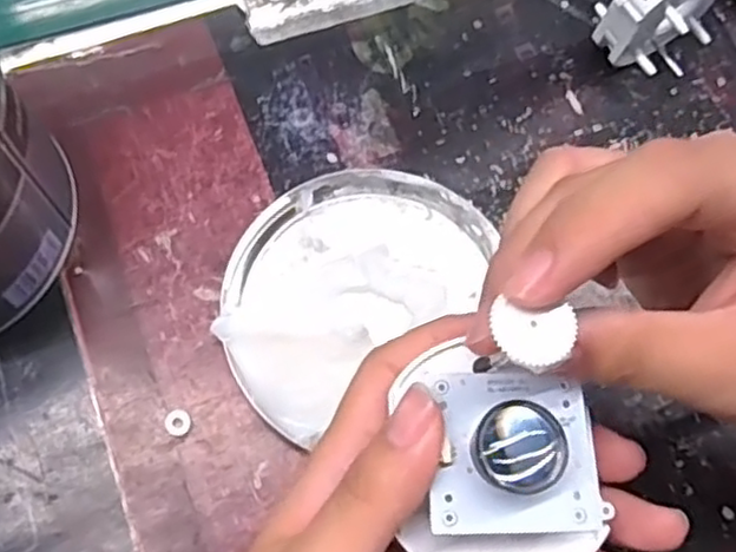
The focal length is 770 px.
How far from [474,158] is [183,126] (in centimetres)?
14.2

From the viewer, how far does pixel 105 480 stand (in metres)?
0.311

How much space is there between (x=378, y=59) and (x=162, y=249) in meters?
0.144

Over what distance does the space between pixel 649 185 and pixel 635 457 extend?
0.093 m

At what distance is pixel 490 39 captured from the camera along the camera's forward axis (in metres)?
0.391

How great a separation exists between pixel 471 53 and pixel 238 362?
0.196 meters

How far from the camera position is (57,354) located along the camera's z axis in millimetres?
326

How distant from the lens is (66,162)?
35.3 centimetres

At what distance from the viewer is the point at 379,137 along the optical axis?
0.371 meters

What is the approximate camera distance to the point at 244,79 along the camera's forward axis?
0.378 m

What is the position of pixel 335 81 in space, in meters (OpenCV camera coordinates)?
(-0.016, -0.097, 0.379)

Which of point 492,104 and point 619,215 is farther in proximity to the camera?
point 492,104

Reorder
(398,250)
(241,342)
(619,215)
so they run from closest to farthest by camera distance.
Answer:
(619,215) < (241,342) < (398,250)

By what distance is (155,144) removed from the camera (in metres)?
0.364

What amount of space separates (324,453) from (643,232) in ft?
0.367

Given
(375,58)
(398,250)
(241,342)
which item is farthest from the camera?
(375,58)

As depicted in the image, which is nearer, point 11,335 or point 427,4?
point 11,335

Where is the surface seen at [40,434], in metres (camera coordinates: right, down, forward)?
(-0.137, 0.066, 0.316)

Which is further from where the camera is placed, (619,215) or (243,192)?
(243,192)

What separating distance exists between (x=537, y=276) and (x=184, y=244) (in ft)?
0.678

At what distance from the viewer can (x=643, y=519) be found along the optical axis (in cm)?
22.4

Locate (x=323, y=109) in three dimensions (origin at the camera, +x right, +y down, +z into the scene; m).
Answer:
(-0.022, -0.082, 0.374)

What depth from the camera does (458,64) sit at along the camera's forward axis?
386 millimetres
